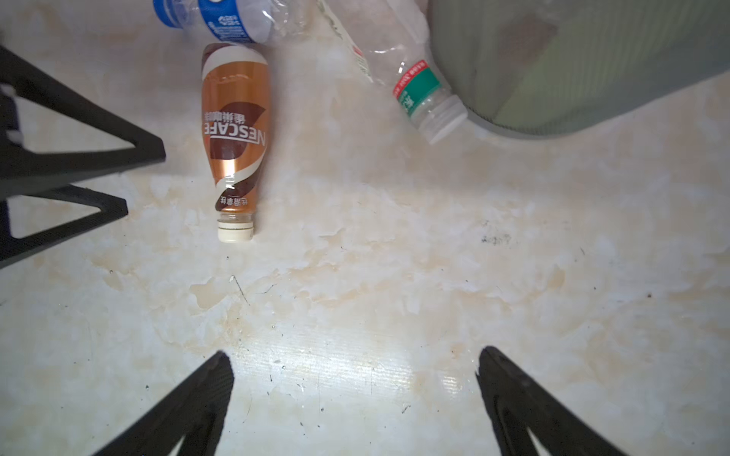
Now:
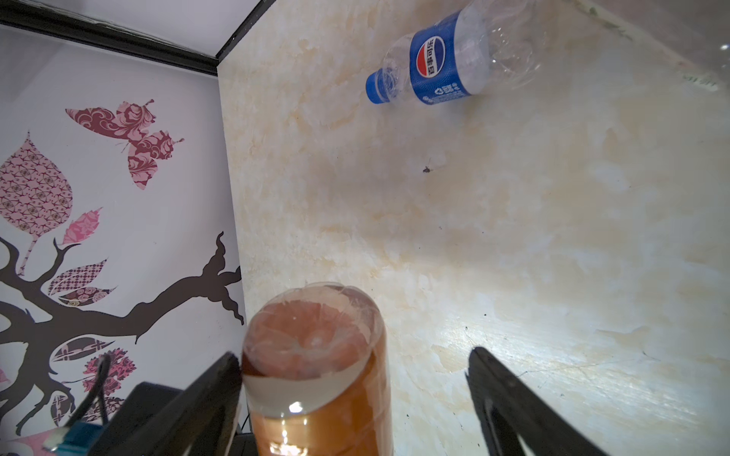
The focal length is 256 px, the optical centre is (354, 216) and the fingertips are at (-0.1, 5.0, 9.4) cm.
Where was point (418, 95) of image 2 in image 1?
[205, 19]
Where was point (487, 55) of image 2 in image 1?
[261, 6]
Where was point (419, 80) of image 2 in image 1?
[206, 4]
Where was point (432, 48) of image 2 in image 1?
out of view
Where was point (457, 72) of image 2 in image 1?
[236, 6]
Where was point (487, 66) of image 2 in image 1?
[260, 15]
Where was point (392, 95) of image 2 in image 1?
[184, 20]
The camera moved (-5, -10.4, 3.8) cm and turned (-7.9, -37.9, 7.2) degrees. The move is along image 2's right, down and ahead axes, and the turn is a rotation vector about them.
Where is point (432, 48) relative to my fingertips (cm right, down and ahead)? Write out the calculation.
Match in image 1: out of view, so can't triangulate
Depth ≈ 20.0 cm
Right of the camera ≈ 6.1 cm
Down from the camera ≈ -12.3 cm
From the fingertips = (right, down, depth) - fingertips = (6.1, -12.3, 20.0) - (-0.1, 5.0, 9.4) = (6.2, -17.3, 10.6) cm
Between the fingers? no
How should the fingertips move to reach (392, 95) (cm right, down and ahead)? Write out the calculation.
Match in image 1: (184, 20)
Lens distortion: small
Corrected for the turn = (184, 20) rotated by (7.9, 37.9, -7.2) degrees = (345, 17)
Parallax in y = 17 - 95 = -78 px
Pixels from centre = 17 - 216 = -199 px
Depth = (focal length × move down - pixels from centre × move ahead) / parallax = (256 × (-10.4) - (-199) × 3.8) / (-78) = (-2662.4 - (-756.2)) / (-78) = -1906.2 / (-78) = 24.4 cm
Right of the camera ≈ 3.7 cm
Down from the camera ≈ -10.8 cm
From the fingertips = (right, down, depth) - fingertips = (3.7, -10.8, 24.4) - (-0.1, 5.0, 9.4) = (3.8, -15.8, 15.0) cm
Between the fingers? no
